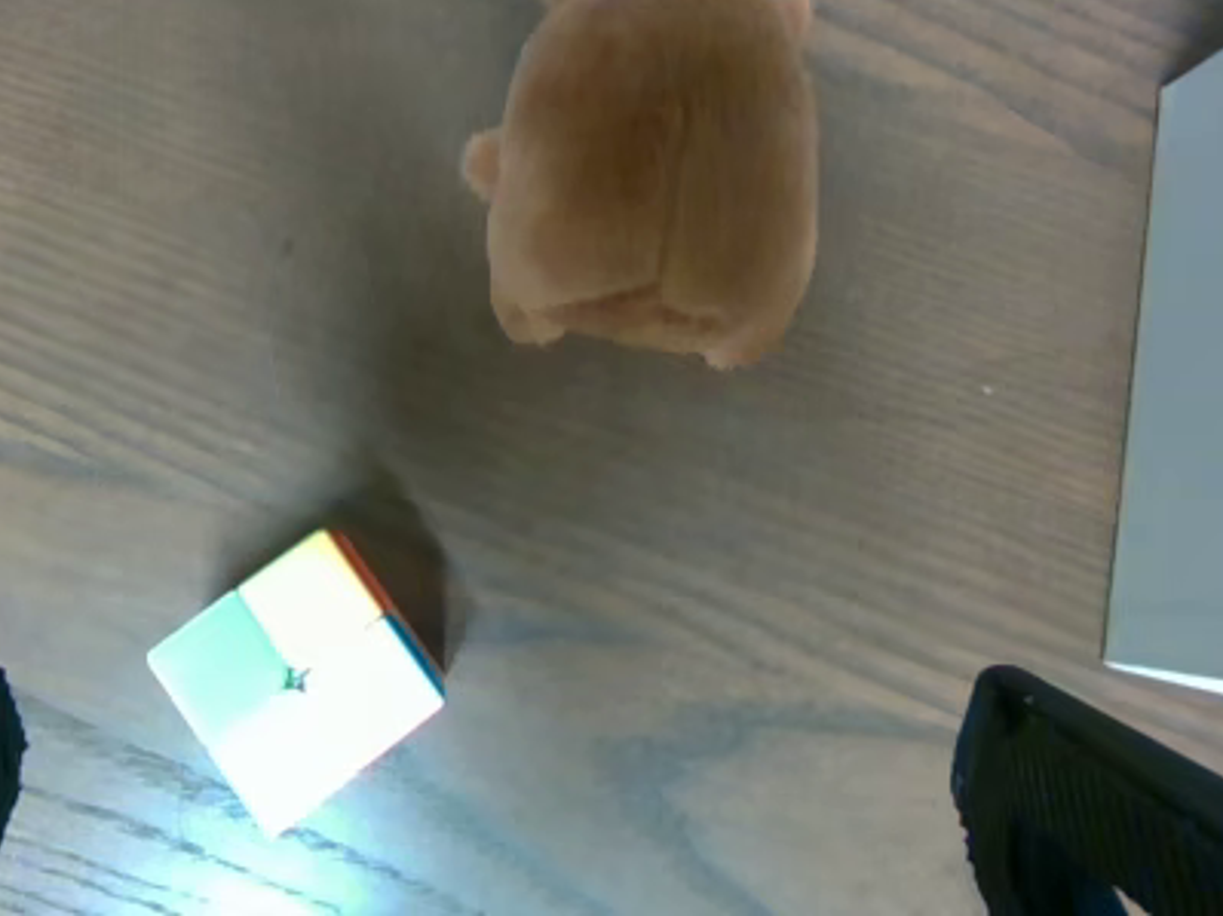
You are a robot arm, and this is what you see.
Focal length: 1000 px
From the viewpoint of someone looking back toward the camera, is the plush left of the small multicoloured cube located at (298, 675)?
yes

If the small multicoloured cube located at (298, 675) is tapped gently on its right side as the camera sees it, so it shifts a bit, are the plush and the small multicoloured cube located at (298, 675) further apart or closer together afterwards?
further apart

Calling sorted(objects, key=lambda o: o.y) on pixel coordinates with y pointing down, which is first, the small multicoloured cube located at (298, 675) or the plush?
the plush

